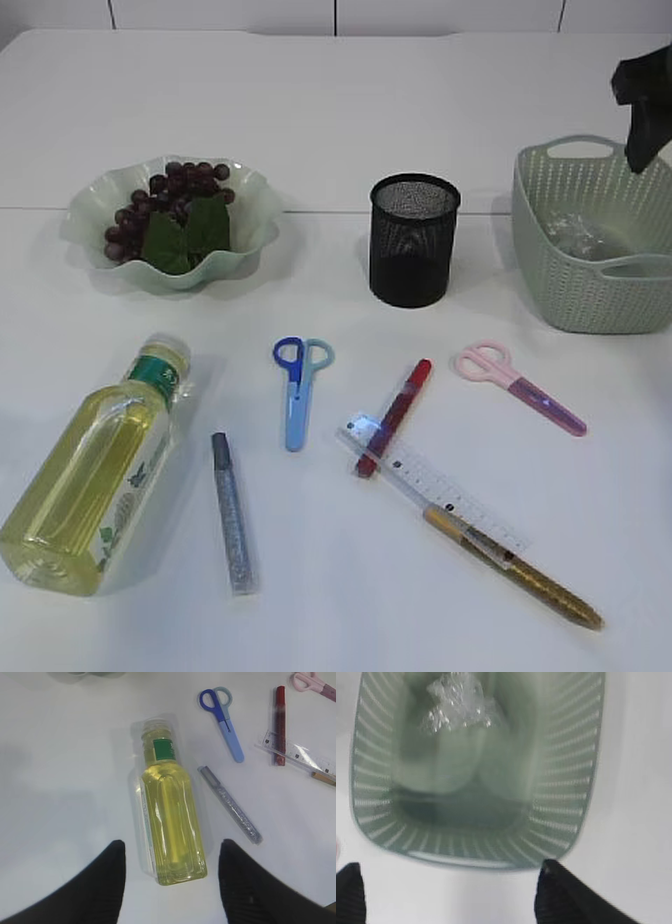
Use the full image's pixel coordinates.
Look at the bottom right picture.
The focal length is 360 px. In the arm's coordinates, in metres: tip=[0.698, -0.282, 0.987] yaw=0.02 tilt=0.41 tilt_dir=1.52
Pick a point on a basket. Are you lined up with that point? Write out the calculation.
Basket: at (474, 847)
Going straight down, the gripper lands at: (439, 822)
Error right in the image ≈ 0.025 m
Error up in the image ≈ -0.013 m
Image right, in the arm's axes = (cos(yaw), sin(yaw)) = (cos(0.02), sin(0.02)) = (1.000, 0.020)
Image up, in the arm's axes = (-sin(yaw), cos(yaw)) = (-0.020, 1.000)
Move = error right × image right + error up × image up = 0.025 × (1.000, 0.020) + (-0.013) × (-0.020, 1.000) = (0.025, -0.012) m
New position = tip + move = (0.698, -0.282) + (0.025, -0.012) = (0.723, -0.294) m
Distance to move = √(0.025² + (-0.012)²) = 0.028 m
Lined up (within 0.02 m)? 0.028 ≥ 0.02, so no
